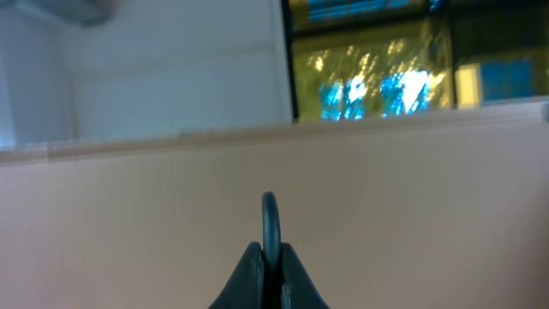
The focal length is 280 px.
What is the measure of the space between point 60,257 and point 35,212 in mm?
87

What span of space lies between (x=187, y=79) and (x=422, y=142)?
4.495ft

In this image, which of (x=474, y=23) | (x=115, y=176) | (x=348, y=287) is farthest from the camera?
(x=474, y=23)

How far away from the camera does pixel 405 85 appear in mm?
1601

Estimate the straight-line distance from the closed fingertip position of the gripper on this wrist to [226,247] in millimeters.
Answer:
364

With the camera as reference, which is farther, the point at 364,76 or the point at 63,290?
the point at 364,76

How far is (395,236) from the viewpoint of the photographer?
0.41 m

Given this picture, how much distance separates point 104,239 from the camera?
457 millimetres

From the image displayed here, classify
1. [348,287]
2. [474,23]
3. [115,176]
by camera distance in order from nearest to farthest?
[348,287] < [115,176] < [474,23]

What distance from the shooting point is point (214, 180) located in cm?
42.9

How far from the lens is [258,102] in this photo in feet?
4.88

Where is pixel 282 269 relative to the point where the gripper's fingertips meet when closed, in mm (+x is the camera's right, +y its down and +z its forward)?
(3, -5, -22)

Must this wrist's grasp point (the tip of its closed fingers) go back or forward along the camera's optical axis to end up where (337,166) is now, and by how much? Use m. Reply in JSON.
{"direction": "forward", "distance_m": 0.313}

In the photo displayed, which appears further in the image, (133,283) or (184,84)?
(184,84)

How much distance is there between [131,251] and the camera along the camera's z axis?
0.45 meters

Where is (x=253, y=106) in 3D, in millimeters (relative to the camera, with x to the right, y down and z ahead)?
(-98, -255, 1492)

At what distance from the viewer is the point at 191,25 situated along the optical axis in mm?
1487

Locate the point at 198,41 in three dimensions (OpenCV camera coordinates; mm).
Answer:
(-394, -603, 1494)

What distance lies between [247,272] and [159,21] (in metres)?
1.73

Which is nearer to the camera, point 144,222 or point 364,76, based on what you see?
point 144,222

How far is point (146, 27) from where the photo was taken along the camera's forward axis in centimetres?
151.6

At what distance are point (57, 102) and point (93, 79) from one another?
0.800ft

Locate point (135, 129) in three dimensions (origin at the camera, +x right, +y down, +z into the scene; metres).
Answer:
(-0.776, -0.139, 1.575)

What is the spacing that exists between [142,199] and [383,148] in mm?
378

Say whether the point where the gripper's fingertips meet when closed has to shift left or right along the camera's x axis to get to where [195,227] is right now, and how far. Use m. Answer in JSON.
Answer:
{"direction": "left", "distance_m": 0.120}

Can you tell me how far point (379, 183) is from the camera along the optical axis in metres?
0.40

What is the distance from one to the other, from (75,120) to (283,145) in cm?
167.4
